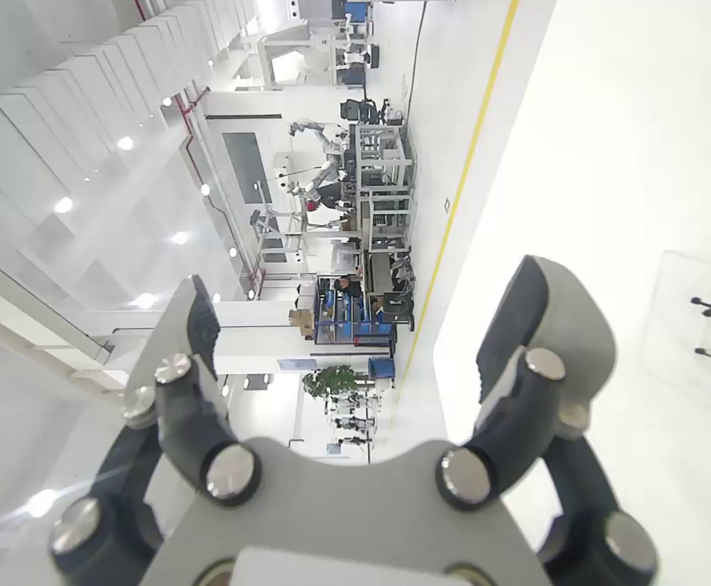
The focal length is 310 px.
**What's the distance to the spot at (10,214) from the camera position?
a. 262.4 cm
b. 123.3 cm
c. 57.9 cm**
a.

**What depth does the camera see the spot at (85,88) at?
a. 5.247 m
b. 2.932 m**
b.

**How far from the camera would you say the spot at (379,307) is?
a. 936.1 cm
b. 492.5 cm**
b.

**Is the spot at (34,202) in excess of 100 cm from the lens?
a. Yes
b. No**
a.

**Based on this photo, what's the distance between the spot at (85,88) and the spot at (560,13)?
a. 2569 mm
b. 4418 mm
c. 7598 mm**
b.

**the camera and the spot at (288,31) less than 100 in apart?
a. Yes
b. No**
b.

